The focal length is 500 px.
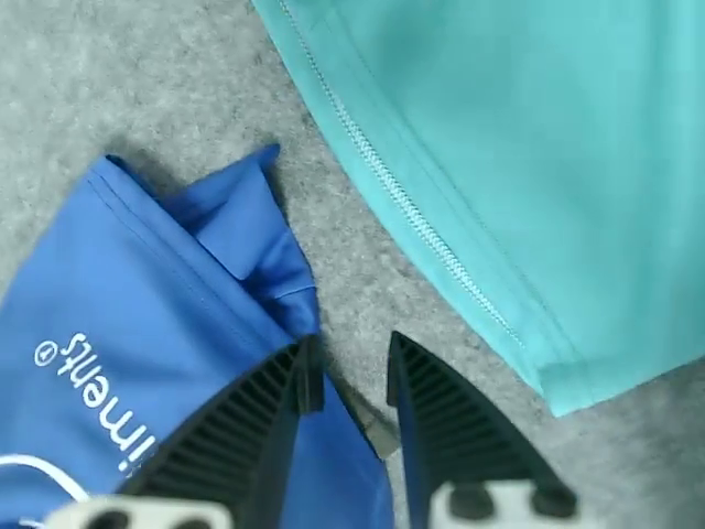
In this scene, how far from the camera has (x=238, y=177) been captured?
0.755ft

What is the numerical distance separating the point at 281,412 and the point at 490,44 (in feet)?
0.58

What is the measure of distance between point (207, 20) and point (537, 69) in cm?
14.8

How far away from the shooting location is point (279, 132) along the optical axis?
0.768 ft

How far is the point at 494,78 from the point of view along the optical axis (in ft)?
0.69

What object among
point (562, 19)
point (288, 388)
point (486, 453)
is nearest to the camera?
point (486, 453)

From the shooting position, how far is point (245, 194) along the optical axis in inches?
8.60

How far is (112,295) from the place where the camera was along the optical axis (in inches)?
8.94

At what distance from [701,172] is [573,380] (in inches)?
3.99

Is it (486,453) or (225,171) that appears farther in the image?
(225,171)

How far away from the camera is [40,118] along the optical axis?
0.847 feet

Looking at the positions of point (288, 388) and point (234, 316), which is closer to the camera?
point (288, 388)

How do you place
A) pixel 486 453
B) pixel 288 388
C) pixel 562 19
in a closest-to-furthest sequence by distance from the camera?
pixel 486 453 → pixel 288 388 → pixel 562 19

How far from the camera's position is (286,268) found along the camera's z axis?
0.789 ft

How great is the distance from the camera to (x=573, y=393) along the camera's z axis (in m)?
0.23

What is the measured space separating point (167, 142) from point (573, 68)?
0.613ft

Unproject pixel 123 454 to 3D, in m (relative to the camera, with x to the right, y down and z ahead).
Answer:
(-0.094, 0.079, 0.208)

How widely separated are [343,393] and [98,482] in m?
0.11

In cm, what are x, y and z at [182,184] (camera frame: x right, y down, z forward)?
(-8.4, -4.1, 25.0)

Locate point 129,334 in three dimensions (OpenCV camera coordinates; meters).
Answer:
(-0.098, 0.030, 0.221)

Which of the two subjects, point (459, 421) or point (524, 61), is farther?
point (524, 61)

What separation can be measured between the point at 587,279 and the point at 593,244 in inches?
0.61

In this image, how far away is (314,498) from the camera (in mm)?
214
